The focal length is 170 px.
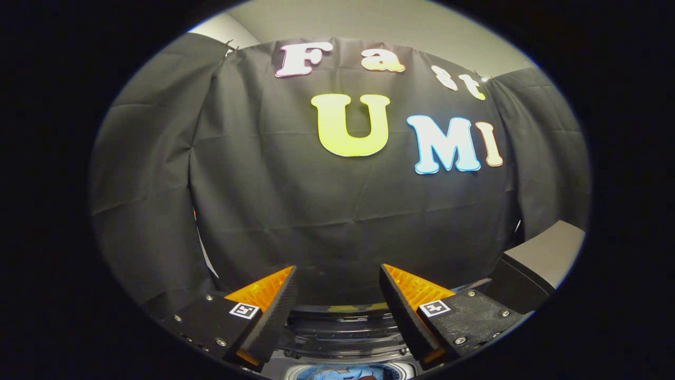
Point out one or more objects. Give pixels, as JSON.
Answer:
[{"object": "drum", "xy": [295, 373]}, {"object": "washing machine", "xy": [343, 338]}]

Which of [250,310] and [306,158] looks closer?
[250,310]

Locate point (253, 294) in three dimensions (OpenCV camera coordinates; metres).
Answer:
(-0.061, 0.076, 0.089)

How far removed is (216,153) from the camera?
1.573ft

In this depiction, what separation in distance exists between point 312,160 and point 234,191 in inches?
12.34

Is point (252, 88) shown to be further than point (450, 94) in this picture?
No

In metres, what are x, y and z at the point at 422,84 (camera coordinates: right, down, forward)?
(0.403, -0.652, 0.615)

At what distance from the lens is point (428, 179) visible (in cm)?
66.6

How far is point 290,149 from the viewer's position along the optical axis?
59.0 centimetres

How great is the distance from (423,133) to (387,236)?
531mm

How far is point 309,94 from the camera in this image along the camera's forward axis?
588 millimetres

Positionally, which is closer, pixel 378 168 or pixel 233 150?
pixel 233 150

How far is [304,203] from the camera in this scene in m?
0.61

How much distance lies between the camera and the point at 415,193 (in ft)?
2.20

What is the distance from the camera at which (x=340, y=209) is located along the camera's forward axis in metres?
0.64

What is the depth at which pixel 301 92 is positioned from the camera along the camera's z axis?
0.58m

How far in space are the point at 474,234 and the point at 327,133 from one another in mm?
899

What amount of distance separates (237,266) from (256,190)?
34.6cm
